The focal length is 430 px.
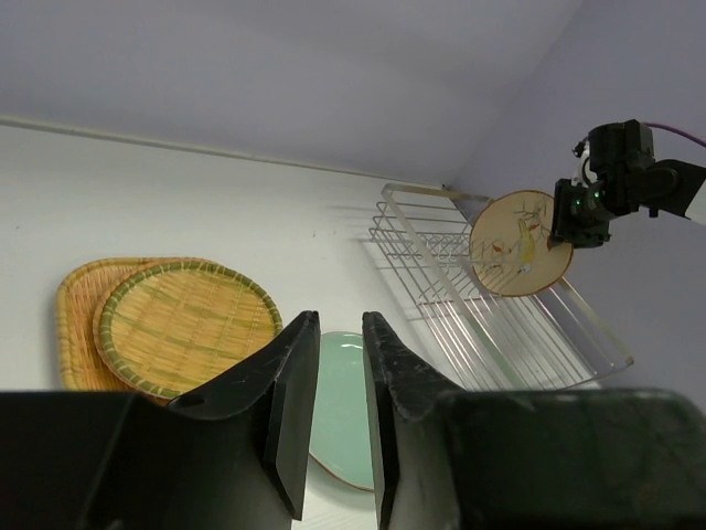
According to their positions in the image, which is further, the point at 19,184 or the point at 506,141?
the point at 506,141

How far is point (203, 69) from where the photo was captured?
0.672 metres

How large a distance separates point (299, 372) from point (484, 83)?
0.958m

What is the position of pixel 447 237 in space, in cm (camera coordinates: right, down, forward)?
(19.2, -7.0, 90.8)

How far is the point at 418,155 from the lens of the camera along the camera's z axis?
3.300 ft

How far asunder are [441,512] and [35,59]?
0.756 metres

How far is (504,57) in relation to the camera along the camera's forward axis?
882mm

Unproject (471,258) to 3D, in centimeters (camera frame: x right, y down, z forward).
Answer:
(22.4, -2.4, 83.6)

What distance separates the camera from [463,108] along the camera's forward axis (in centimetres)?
95.0

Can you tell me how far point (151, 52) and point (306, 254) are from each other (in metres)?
0.370

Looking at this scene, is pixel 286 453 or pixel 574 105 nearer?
pixel 286 453

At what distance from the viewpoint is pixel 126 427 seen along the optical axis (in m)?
0.035

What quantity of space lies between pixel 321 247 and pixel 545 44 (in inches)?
25.93

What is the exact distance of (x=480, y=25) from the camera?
2.639 ft

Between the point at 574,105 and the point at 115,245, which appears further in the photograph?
the point at 574,105

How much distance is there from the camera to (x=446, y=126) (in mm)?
971

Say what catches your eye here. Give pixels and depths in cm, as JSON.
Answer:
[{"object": "orange woven plate", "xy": [72, 321], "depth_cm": 40.7}, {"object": "yellowish ribbed plate", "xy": [182, 326], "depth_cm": 45.0}, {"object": "pale green plate", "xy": [338, 409], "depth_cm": 49.4}]

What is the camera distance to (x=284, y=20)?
0.663 m
